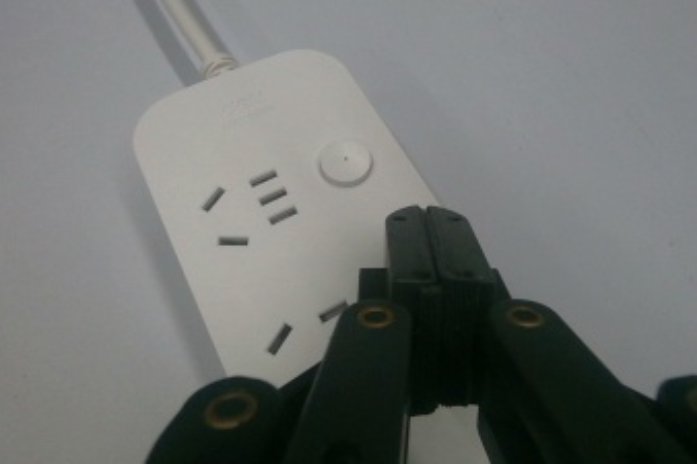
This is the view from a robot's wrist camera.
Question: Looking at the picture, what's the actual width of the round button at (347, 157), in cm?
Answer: 1.4 cm, roughly.

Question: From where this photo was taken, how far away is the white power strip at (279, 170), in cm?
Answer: Somewhere near 12.6 cm.

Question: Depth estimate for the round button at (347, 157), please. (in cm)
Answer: That's 12.7 cm.

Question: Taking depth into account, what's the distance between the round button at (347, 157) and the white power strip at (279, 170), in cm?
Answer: It's about 1.9 cm.

